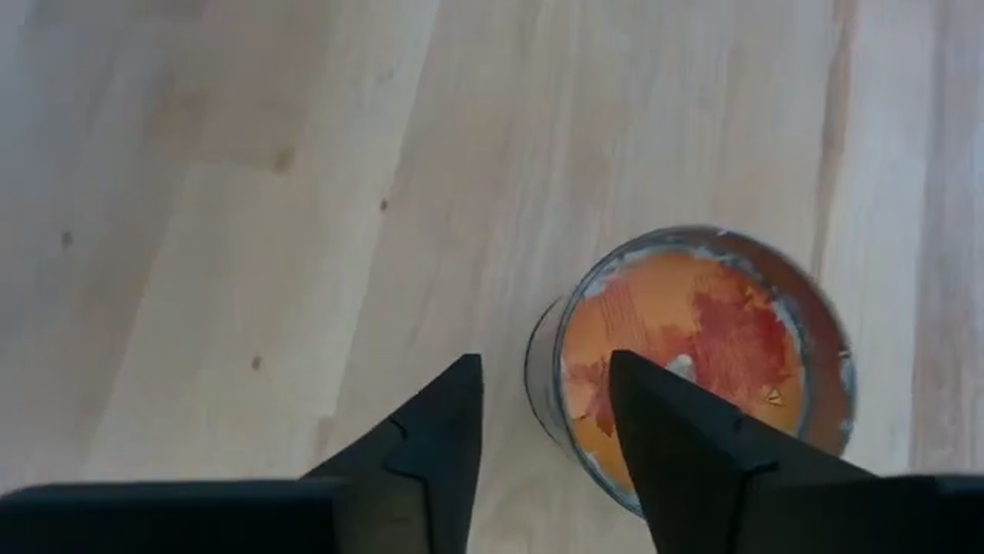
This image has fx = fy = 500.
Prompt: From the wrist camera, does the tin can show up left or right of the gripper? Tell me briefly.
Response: Right, that's it.

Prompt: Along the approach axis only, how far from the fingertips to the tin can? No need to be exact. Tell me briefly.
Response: About 1 in.

